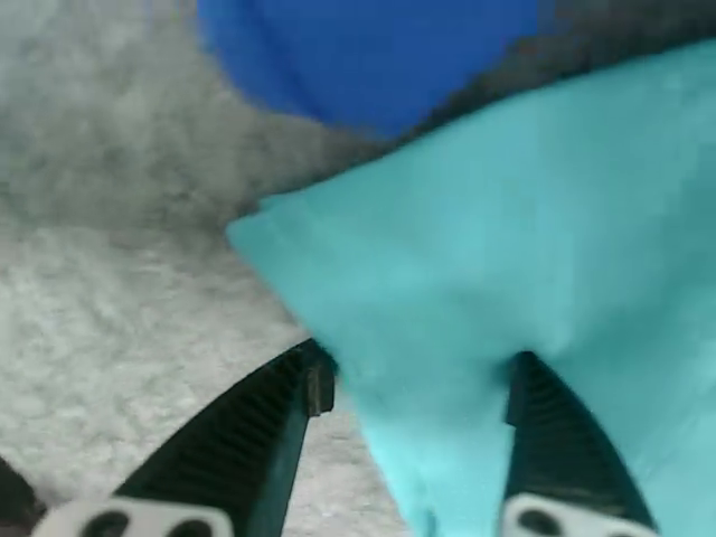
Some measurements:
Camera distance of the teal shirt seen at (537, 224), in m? Approx. 0.101 meters.
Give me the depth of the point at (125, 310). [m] Approx. 0.120 meters.
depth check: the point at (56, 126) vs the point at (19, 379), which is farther The point at (19, 379).
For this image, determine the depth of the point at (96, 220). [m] Approx. 0.104 meters.
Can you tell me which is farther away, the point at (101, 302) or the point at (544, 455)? The point at (101, 302).
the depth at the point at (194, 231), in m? Approx. 0.103 meters.
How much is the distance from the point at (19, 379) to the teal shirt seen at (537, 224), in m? Approx. 0.144 meters.
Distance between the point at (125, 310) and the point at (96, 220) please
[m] Approx. 0.025 meters.
